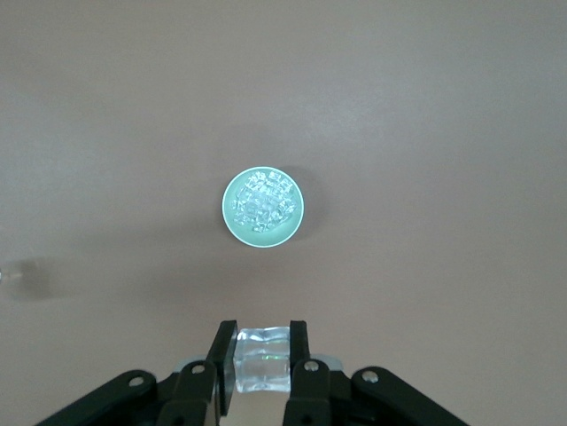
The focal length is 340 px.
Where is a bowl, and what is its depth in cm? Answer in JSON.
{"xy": [232, 227], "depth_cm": 58.1}
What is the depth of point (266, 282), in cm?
63.6
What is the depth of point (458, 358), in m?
0.654
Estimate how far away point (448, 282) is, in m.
0.630
